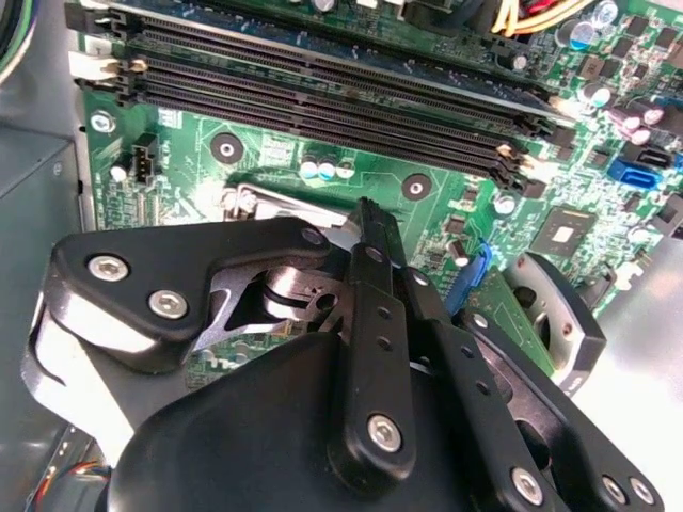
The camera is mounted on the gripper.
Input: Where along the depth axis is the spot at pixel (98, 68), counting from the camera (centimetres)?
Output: around 12.3 cm
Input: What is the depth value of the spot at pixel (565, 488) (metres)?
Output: around 0.086 m
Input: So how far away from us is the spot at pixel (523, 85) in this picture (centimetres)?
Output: around 14.1 cm
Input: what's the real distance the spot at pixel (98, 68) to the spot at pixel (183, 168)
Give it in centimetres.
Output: around 4.6 cm
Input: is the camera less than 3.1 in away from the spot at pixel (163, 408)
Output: yes
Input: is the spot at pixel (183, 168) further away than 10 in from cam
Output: no
